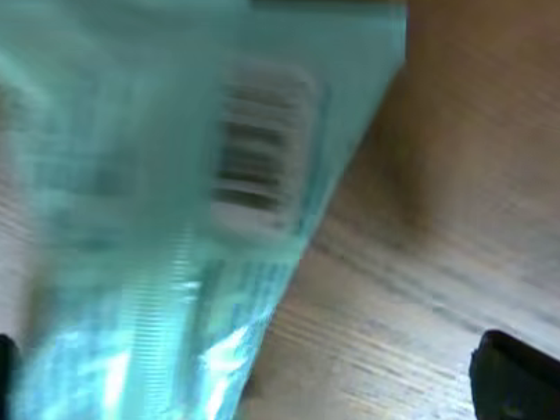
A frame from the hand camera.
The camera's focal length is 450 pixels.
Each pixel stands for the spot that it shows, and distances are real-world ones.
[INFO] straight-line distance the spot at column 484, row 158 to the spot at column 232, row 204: 2 inches
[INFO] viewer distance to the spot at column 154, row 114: 4 inches
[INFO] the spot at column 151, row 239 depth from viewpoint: 4 inches
